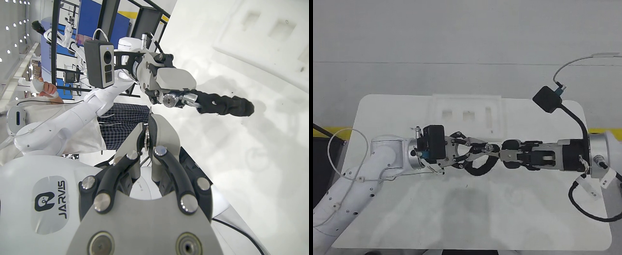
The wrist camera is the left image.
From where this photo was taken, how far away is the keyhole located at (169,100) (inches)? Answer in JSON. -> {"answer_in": 5.9}
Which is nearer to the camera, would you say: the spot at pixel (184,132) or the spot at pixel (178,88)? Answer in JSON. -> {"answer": "spot at pixel (178,88)"}
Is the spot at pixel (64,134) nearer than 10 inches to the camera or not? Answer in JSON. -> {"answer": false}
